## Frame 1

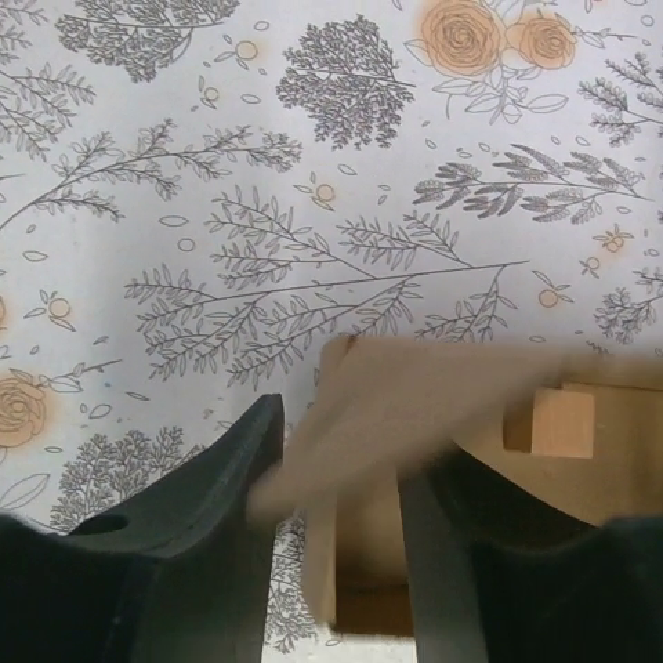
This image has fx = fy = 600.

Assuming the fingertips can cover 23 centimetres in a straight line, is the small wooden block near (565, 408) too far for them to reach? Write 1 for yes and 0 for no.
0

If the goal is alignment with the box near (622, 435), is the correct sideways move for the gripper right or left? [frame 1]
right

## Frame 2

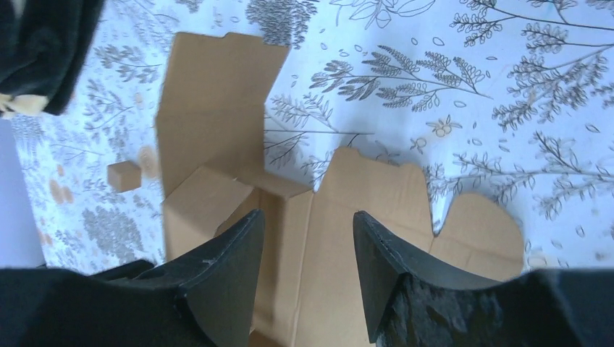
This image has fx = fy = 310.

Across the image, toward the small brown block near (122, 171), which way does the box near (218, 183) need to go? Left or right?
left

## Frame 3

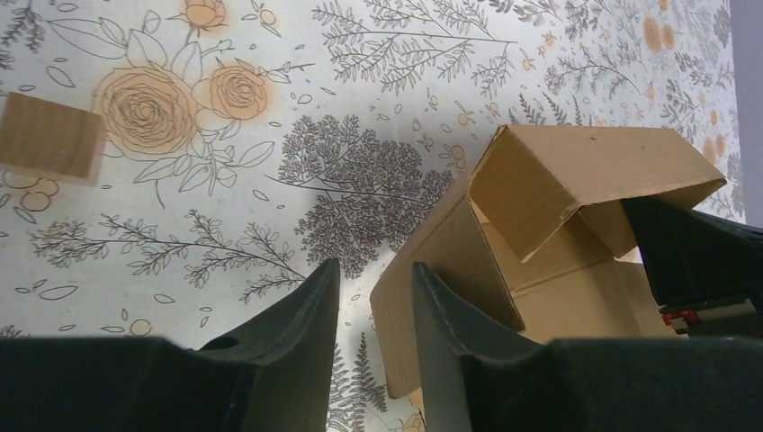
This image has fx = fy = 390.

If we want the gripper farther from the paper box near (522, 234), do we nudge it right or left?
left

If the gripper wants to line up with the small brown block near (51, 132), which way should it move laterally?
left

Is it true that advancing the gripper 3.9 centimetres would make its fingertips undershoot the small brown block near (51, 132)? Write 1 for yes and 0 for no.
0

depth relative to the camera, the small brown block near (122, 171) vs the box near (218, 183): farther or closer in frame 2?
farther

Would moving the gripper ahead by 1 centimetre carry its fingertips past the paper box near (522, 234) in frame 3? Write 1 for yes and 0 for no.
0

